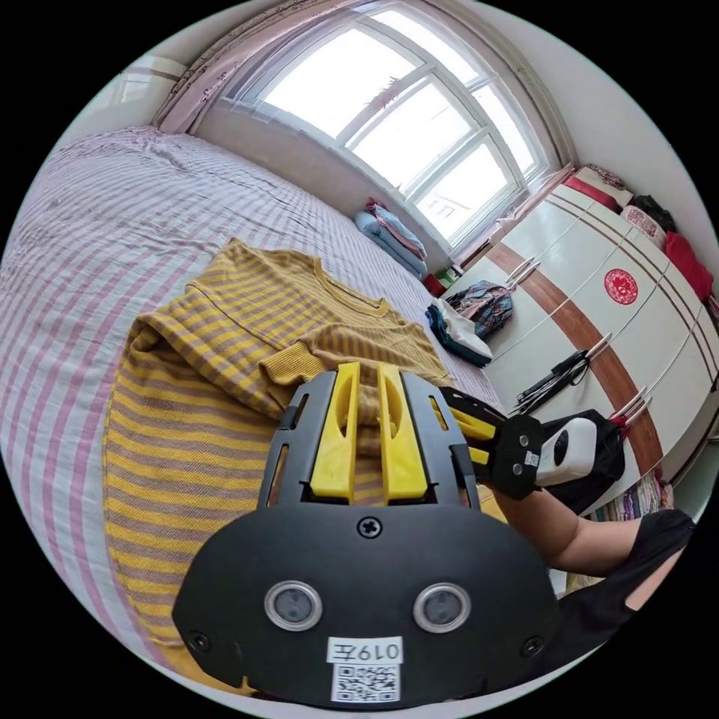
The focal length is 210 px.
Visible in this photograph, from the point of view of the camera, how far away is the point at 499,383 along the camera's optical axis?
5.152 ft

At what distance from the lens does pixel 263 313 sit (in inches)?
11.15

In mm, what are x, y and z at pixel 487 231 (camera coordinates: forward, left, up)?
(2029, -1556, 1618)

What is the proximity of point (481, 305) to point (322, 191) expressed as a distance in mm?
1678

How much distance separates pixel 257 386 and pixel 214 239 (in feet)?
1.181

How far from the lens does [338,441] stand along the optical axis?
7.7cm

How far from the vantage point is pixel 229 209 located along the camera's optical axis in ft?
1.397

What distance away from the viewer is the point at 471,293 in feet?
5.801

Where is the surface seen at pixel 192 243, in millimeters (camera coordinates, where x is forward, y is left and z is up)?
(277, 315, 221)

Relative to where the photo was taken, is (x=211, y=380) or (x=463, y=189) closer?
(x=211, y=380)

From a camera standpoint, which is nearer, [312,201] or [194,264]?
[194,264]

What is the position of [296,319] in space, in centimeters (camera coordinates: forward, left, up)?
(32.3, 10.4, 7.0)

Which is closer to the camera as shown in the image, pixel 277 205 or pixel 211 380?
pixel 211 380

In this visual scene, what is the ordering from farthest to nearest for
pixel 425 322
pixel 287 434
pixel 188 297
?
pixel 425 322 → pixel 188 297 → pixel 287 434

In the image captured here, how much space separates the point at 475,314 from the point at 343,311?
1.610 metres

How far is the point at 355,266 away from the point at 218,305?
0.613 meters

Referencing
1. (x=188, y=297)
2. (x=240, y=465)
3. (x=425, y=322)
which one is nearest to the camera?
(x=240, y=465)

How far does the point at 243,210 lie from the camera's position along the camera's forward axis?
47.0cm

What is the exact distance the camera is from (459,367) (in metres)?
0.807

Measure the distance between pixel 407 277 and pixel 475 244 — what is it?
5.812ft

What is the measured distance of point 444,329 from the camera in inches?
33.88

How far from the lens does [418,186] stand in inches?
67.97

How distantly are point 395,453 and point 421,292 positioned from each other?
1385 millimetres
